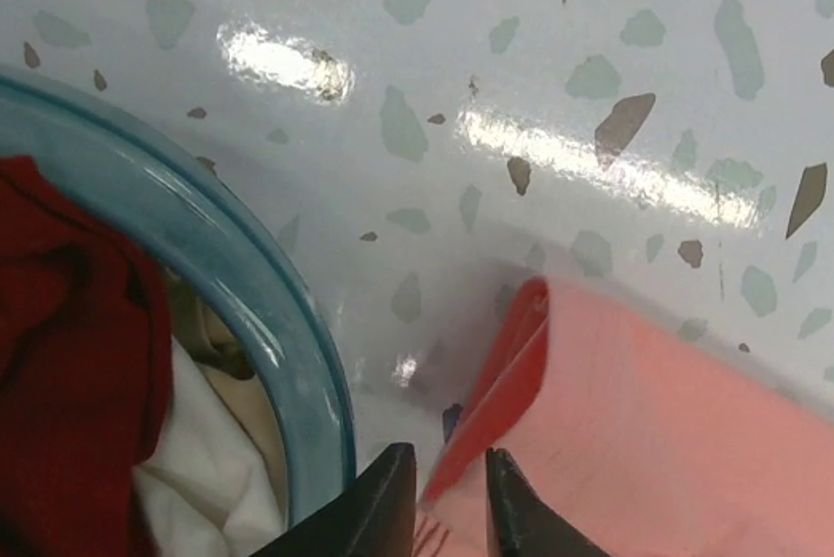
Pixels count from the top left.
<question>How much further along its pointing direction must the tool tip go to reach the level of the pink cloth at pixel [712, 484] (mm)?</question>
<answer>41 mm</answer>
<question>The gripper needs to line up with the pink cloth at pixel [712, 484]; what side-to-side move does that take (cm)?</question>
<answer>right: 9.7 cm</answer>
